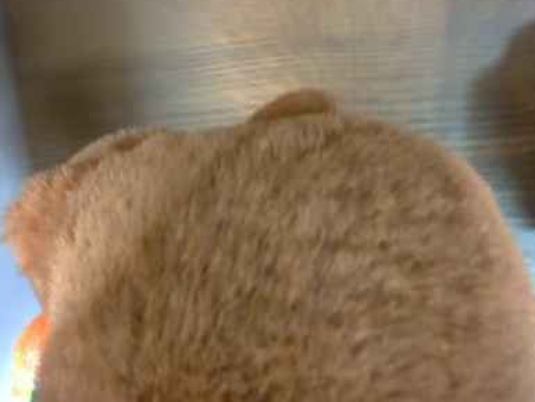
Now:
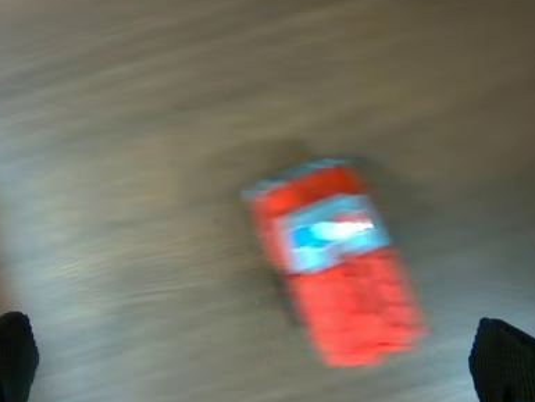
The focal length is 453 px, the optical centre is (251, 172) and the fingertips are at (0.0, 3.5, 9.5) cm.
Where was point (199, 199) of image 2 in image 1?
[474, 27]
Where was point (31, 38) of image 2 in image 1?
out of view
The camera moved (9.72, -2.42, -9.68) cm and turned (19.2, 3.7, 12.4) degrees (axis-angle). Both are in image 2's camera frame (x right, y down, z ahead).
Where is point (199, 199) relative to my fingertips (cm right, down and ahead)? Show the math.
Same point in image 1: (474, 27)
Lens distortion: small
Without the rotation = (474, 27) rotated by (-19.2, -3.7, -12.4) degrees = (409, 147)
Shift in x = 409 - 199 = 210 px
Pixels from centre = 409 - 251 = 158 px
Depth = (focal length · move right - pixels from centre · move ahead) / shift = (453 · 9.72 - 158 · (-9.68)) / 210 = (4403.16 - (-1529.44)) / 210 = 5932.6 / 210 = 28.3 cm
Right of the camera = (x - centre x) · depth / focal length = (199 - 251) · 28.3 / 453 = -3.2 cm
Down from the camera = (y - centre y) · depth / focal length = (199 - 172) · 28.3 / 453 = 1.7 cm
From the fingertips = (right, down, depth) - fingertips = (-3.2, 1.7, 28.3) - (0.0, 3.5, 9.5) = (-3.2, -1.8, 18.8) cm
Between the fingers? no
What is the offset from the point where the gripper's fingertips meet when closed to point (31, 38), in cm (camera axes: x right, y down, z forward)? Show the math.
Same point in image 1: out of view, so can't triangulate
Depth ≈ 28.5 cm
Right of the camera ≈ -14.0 cm
Down from the camera ≈ -8.5 cm
From the fingertips = (right, down, depth) - fingertips = (-14.0, -8.5, 28.5) - (0.0, 3.5, 9.5) = (-14.0, -12.0, 19.0) cm
Between the fingers? no
